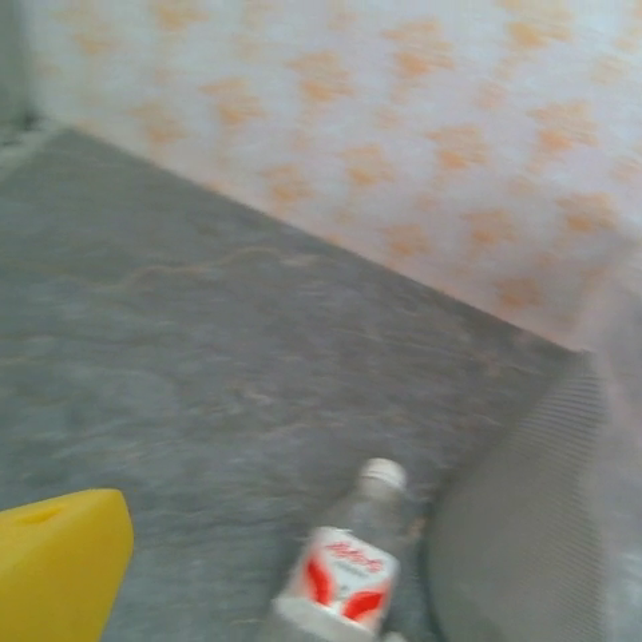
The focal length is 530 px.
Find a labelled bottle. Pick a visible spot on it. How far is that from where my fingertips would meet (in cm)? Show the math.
Where the fingertips would meet: at (390, 516), depth ≈ 9.4 cm
Labelled bottle: at (335, 598), depth ≈ 31.7 cm
Ahead = object depth − fingertip depth = 31.7 − 9.4 = 22.3 cm
Right of the fingertips ≈ -3.1 cm
Down from the fingertips ≈ 13.3 cm
Total distance = √(ahead² + right² + down²) = √(22.3² + (-3.1)² + 13.3²) = 26.1 cm
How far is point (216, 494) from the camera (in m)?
0.383
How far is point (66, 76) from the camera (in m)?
0.522
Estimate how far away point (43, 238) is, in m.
0.450
